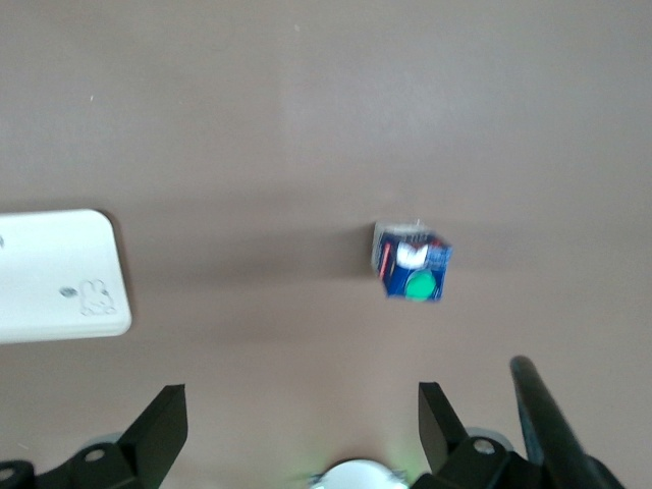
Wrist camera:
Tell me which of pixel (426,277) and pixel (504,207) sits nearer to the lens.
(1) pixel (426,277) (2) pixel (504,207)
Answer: 1
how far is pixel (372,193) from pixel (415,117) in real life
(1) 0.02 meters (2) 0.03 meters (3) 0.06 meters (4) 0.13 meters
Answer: 4
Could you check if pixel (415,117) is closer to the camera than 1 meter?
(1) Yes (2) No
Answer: 1
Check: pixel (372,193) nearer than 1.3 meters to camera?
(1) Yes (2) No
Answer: 1
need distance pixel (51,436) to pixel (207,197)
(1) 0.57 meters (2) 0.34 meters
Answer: 1
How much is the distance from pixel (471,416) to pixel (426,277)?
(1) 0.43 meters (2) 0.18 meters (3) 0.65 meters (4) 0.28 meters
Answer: 1
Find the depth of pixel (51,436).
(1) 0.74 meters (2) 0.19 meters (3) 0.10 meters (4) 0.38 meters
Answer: 1
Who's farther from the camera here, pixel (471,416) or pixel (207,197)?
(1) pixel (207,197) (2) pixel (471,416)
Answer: 2
